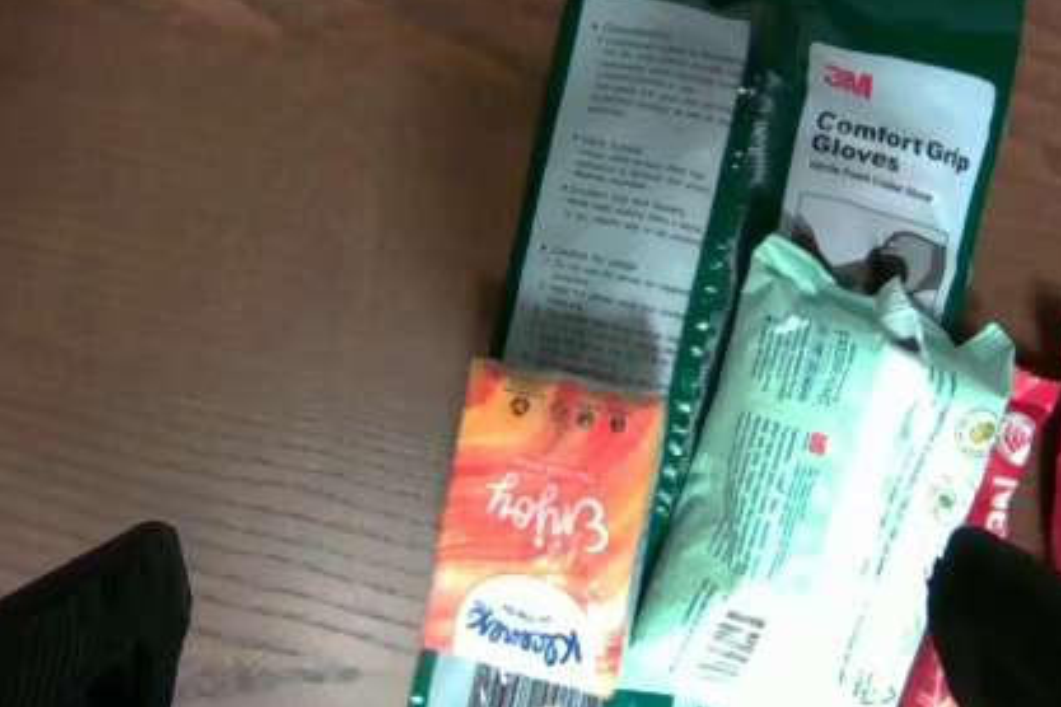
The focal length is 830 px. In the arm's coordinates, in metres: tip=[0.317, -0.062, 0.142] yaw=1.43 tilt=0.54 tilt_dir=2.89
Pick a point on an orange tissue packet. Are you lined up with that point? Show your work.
Orange tissue packet: pixel (555, 461)
Spot straight below the gripper: (519, 454)
Gap right in the picture ≈ 0.009 m
Gap up in the picture ≈ -0.002 m
Picture right, in the arm's axes = (cos(yaw), sin(yaw)) = (cos(1.43), sin(1.43)) = (0.140, 0.990)
Picture up, in the arm's axes = (-sin(yaw), cos(yaw)) = (-0.990, 0.140)
Move = gap right × picture right + gap up × picture up = 0.009 × (0.140, 0.990) + (-0.002) × (-0.990, 0.140) = (0.003, 0.009) m
Target = tip + move = (0.317, -0.062) + (0.003, 0.009) = (0.320, -0.053) m
Distance to move = √(0.003² + 0.009²) = 0.009 m
Lined up (within 0.02 m)? 0.009 < 0.02, so yes
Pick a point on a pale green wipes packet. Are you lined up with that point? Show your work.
Pale green wipes packet: pixel (861, 405)
Spot straight below the gripper: (519, 454)
Gap right in the picture ≈ 0.088 m
Gap up in the picture ≈ 0.011 m
Picture right, in the arm's axes = (cos(yaw), sin(yaw)) = (cos(1.43), sin(1.43)) = (0.140, 0.990)
Picture up, in the arm's axes = (-sin(yaw), cos(yaw)) = (-0.990, 0.140)
Move = gap right × picture right + gap up × picture up = 0.088 × (0.140, 0.990) + 0.011 × (-0.990, 0.140) = (0.001, 0.089) m
Target = tip + move = (0.317, -0.062) + (0.001, 0.089) = (0.318, 0.027) m
Distance to move = √(0.001² + 0.089²) = 0.089 m
Lined up (within 0.02 m)? 0.089 ≥ 0.02, so no
